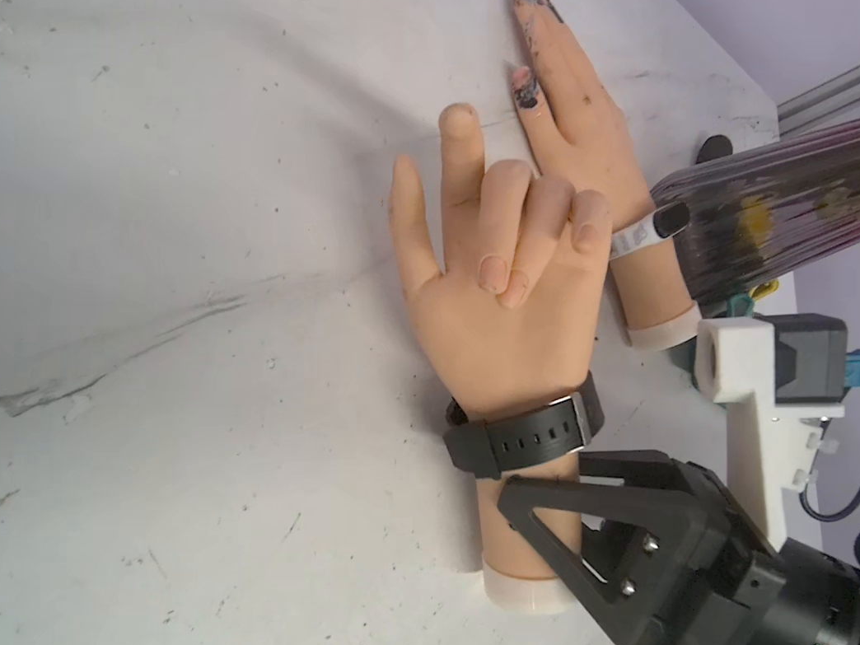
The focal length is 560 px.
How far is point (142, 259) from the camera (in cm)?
22.1
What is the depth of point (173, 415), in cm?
21.9
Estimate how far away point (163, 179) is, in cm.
23.0
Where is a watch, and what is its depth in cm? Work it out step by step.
Pixel: (516, 437)
Edge pixels: (445, 447), (603, 414)
Apparent span = √((603 - 445)² + (447 - 414)²) = 161 px
True span ≈ 7.4 cm
Depth = focal length × true span / apparent span = 560 × 7.4 / 161 = 25.7 cm
